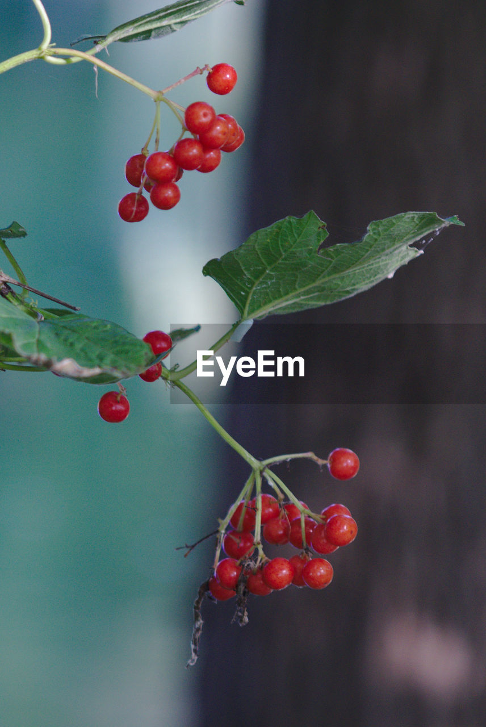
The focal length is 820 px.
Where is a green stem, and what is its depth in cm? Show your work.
Location: (218, 427)
Edges: (176, 381), (259, 469)
Size in the image = √((259 − 176)² + (469 − 381)²) = 121 px
Physical size ≈ 3.3 cm
Distance = focal length × physical size / size in the image = 820 × 3.3 / 121 = 22.4 cm
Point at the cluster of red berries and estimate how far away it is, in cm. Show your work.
Location: (184, 152)
Edges: (125, 220), (236, 75)
Size in the image = √((236 − 125)² + (220 − 75)²) = 183 px
Physical size ≈ 4.9 cm
Distance = focal length × physical size / size in the image = 820 × 4.9 / 183 = 22.0 cm
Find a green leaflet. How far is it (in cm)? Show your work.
Location: (311, 268)
Edges: (220, 283), (462, 222)
Size in the image = √((462 − 220)² + (283 − 222)²) = 250 px
Physical size ≈ 7.0 cm
Distance = focal length × physical size / size in the image = 820 × 7.0 / 250 = 23.0 cm
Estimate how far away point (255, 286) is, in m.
0.240
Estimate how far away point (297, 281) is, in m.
0.236
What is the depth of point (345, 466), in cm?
24.8
